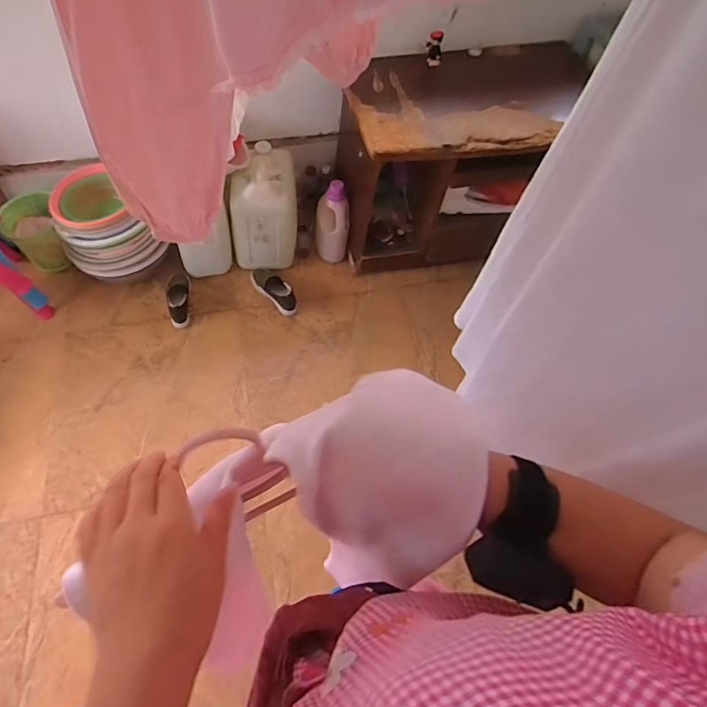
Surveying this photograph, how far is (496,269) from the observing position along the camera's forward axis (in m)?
0.88

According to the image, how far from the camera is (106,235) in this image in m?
1.37

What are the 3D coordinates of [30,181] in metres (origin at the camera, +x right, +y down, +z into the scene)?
(-1.183, -0.633, 1.504)

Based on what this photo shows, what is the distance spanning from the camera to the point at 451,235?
1754 mm

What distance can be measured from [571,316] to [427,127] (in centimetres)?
99.8

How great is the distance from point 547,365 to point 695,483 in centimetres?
18.3

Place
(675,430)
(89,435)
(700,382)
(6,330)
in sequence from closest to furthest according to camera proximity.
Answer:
(700,382)
(675,430)
(89,435)
(6,330)

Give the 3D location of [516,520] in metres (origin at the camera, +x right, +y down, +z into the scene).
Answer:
(0.119, 0.122, 0.415)

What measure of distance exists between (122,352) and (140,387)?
0.16 m

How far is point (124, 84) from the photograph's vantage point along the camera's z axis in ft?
1.48

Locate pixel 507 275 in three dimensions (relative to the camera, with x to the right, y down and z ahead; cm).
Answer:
(24.6, -14.0, 83.7)

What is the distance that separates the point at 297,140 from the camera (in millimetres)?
1711

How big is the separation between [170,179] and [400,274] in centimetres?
130.1

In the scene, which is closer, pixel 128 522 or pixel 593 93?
pixel 128 522

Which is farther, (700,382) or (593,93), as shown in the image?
(593,93)

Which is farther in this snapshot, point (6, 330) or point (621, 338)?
point (6, 330)

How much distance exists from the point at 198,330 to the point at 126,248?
1.227ft

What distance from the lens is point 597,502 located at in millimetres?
411

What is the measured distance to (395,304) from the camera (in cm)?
177.0

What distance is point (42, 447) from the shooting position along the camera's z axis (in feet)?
4.41

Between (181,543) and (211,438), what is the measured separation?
0.230 ft

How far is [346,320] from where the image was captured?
1.70 m

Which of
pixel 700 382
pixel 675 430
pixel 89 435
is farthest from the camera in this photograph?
pixel 89 435
